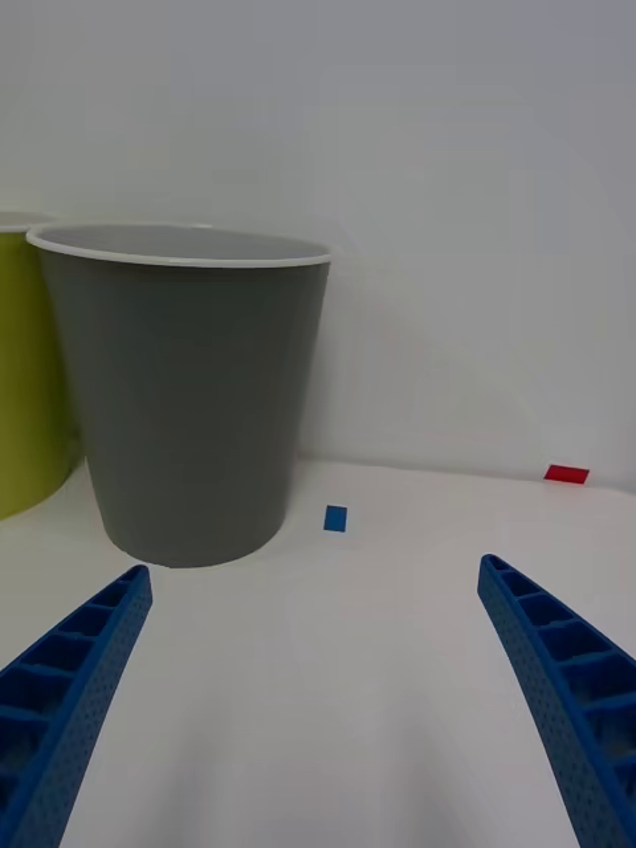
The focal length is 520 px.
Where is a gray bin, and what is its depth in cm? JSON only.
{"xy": [188, 384], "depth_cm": 31.8}
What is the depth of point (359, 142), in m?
0.426
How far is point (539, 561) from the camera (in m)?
0.438
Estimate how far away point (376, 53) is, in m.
0.398
